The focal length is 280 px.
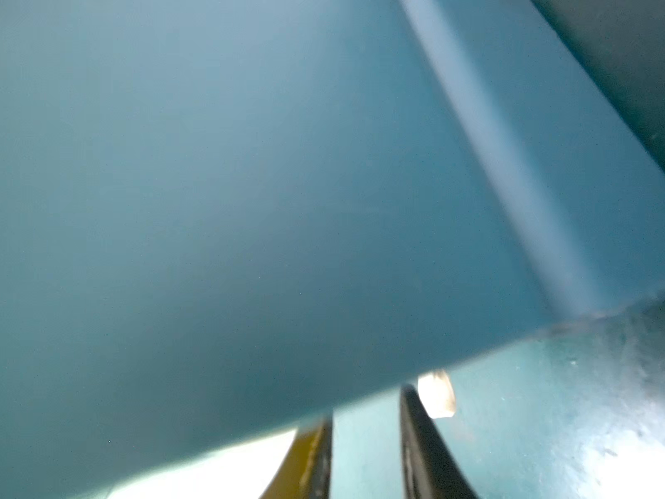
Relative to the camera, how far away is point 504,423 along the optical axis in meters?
0.131

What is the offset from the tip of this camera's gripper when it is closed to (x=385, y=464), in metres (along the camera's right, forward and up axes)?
(0.039, 0.157, -0.132)

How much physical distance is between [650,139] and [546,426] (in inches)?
4.25

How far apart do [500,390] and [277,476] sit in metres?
0.119

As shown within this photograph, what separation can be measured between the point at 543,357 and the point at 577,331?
1.9 cm

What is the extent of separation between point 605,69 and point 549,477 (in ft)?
0.488

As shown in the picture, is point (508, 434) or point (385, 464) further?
point (385, 464)

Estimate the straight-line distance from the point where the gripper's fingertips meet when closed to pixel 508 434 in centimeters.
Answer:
9.0

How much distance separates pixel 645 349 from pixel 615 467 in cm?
4.3

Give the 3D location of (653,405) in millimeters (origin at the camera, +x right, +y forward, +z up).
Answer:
(102, 80, -46)

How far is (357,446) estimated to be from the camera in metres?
0.307

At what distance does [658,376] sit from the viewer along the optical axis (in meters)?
0.079

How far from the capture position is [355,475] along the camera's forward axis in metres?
0.318

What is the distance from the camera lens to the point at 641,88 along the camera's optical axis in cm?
7.6

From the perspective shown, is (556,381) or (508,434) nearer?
(556,381)

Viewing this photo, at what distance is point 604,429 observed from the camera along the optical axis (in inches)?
3.65

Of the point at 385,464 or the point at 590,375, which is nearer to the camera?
the point at 590,375

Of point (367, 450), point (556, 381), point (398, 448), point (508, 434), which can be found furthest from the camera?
point (367, 450)

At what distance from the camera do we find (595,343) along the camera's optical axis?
3.67 inches

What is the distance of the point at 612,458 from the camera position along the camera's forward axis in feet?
0.298

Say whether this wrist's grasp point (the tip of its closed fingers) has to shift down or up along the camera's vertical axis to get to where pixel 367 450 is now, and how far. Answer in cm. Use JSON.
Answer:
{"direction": "down", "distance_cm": 14.2}

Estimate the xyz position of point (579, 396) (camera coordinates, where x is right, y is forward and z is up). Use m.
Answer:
(0.095, 0.099, -0.053)

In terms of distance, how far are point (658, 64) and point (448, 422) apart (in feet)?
0.585

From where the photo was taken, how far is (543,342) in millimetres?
111

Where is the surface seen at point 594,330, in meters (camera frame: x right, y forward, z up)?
(0.095, 0.093, -0.027)

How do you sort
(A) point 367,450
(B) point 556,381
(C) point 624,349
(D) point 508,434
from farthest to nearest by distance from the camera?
(A) point 367,450, (D) point 508,434, (B) point 556,381, (C) point 624,349
